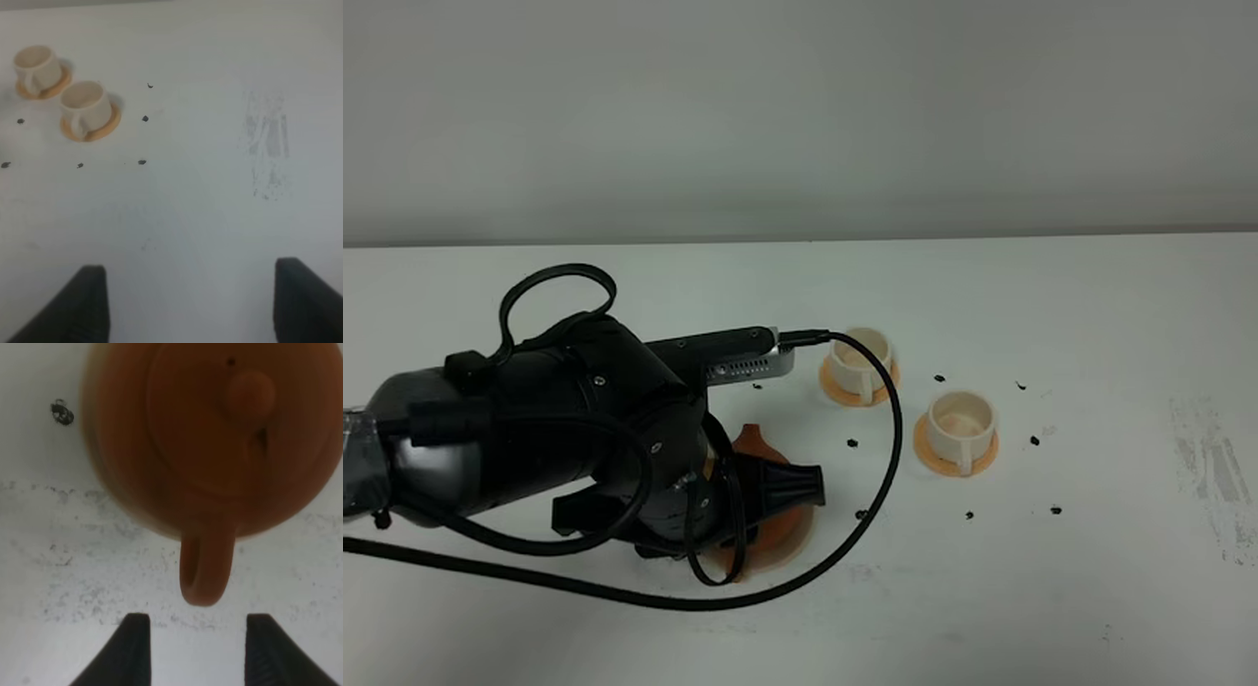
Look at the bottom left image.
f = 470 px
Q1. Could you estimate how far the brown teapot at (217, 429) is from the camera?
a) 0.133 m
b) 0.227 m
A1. a

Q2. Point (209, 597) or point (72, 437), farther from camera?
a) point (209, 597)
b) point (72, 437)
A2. b

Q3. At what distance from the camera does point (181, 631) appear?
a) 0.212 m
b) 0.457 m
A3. a

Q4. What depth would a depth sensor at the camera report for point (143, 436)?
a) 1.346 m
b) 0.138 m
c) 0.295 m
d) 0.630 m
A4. b

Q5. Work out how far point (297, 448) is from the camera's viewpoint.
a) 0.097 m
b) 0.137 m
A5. b

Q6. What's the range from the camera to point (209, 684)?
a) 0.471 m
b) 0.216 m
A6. b

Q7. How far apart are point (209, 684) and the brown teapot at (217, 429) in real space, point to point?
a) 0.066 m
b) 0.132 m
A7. b

